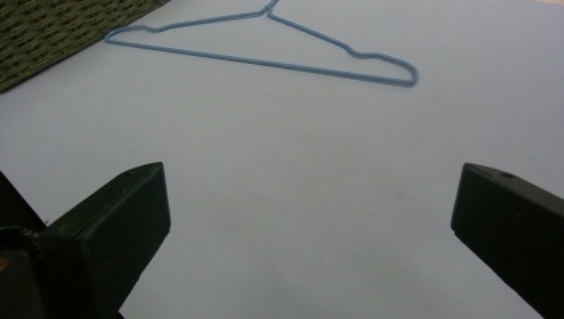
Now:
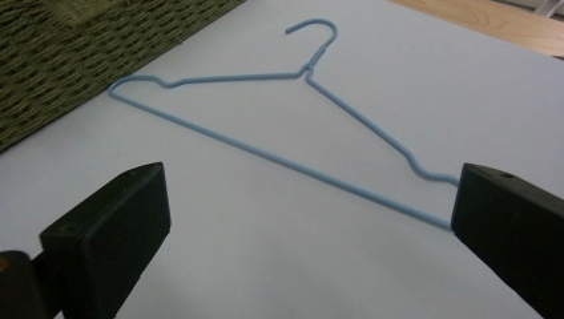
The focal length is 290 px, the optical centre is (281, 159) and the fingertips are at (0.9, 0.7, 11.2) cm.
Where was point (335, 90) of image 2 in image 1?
[290, 18]
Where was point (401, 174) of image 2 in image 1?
[341, 59]
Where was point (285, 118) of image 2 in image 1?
[253, 39]
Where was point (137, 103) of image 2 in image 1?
[131, 43]
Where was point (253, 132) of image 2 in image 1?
[229, 49]
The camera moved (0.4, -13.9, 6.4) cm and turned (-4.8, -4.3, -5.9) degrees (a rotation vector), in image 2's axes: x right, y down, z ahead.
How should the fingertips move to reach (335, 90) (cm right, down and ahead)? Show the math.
Match in image 1: (290, 18)
Lens distortion: small
With the camera's turn undone = (290, 18) rotated by (4.8, 4.3, 5.9) degrees = (329, -12)
Shift in y = -12 − 90 = -102 px
Pixels from centre = -12 − 159 = -171 px
Depth = (focal length × move down − pixels from centre × move ahead) / shift = (290 × (-13.9) − (-171) × 6.4) / (-102) = (-4031 − (-1094.4)) / (-102) = -2936.6 / (-102) = 28.8 cm
Right of the camera = (x − centre x) × depth / focal length = (335 − 281) × 28.8 / 290 = 5.4 cm
Down from the camera = (y − centre y) × depth / focal length = (90 − 159) × 28.8 / 290 = -6.9 cm
Offset = (right, down, depth) − fingertips = (5.4, -6.9, 28.8) − (0.9, 0.7, 11.2) = (4.5, -7.6, 17.6) cm
If I closed now, would that point be between the fingertips? no
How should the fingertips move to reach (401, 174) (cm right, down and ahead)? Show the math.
Match in image 1: (341, 59)
Lens distortion: small
With the camera's turn undone = (341, 59) rotated by (4.8, 4.3, 5.9) degrees = (378, 37)
Shift in y = 37 − 174 = -137 px
Pixels from centre = 37 − 159 = -122 px
Depth = (focal length × move down − pixels from centre × move ahead) / shift = (290 × (-13.9) − (-122) × 6.4) / (-137) = (-4031 − (-780.8)) / (-137) = -3250.2 / (-137) = 23.7 cm
Right of the camera = (x − centre x) × depth / focal length = (401 − 281) × 23.7 / 290 = 9.8 cm
Down from the camera = (y − centre y) × depth / focal length = (174 − 159) × 23.7 / 290 = 1.2 cm
Offset = (right, down, depth) − fingertips = (9.8, 1.2, 23.7) − (0.9, 0.7, 11.2) = (8.9, 0.5, 12.5) cm
If I closed now, would that point be between the fingertips? no
